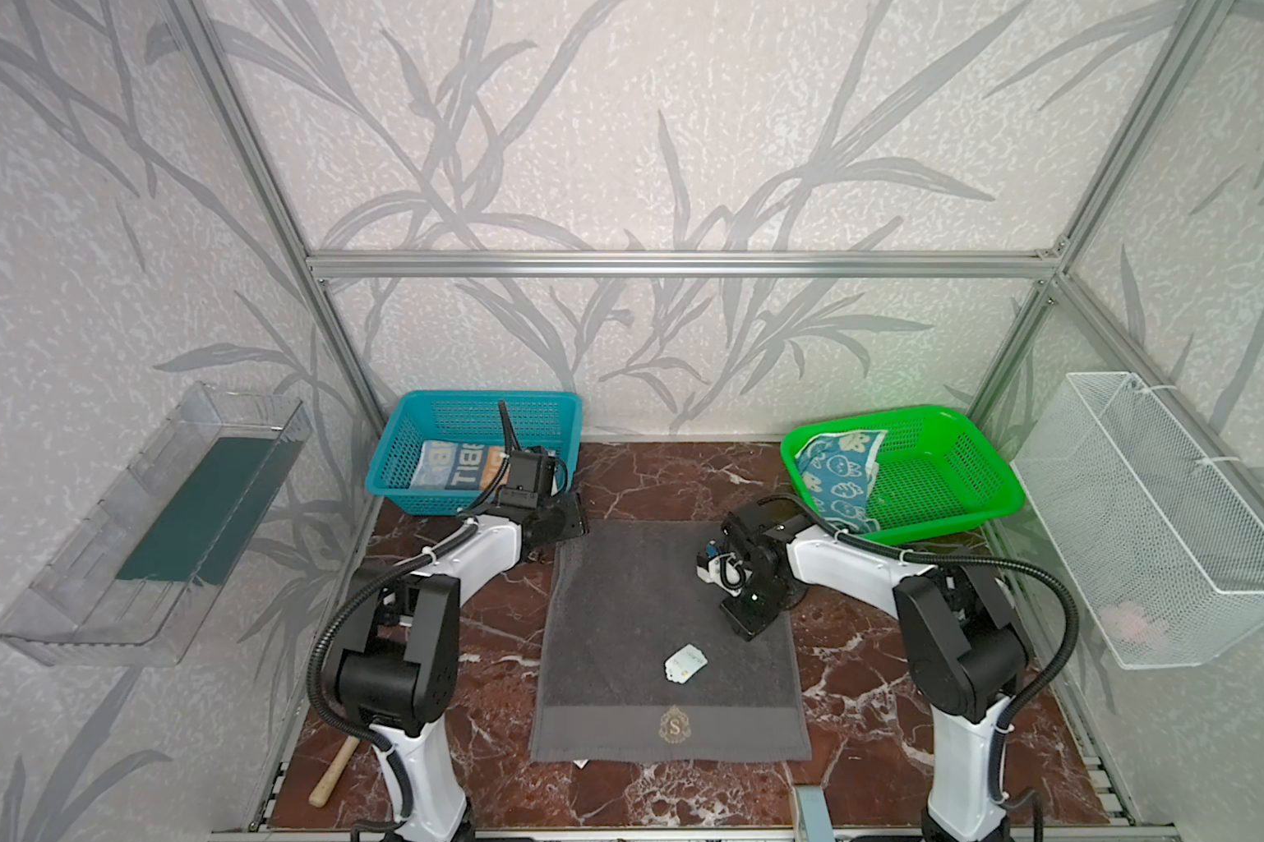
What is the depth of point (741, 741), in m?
0.855
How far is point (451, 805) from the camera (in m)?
0.641
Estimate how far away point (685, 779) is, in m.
0.827
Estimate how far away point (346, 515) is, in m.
1.137
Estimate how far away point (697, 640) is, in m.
0.945
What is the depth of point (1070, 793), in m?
0.817
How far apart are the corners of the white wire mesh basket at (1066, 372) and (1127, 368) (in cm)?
9.1
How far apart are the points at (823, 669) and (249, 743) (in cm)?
84.2
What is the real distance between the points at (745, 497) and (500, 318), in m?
0.551
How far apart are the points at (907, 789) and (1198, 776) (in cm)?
34.6
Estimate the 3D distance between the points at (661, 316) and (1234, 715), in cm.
94.9
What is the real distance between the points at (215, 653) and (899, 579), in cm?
85.3
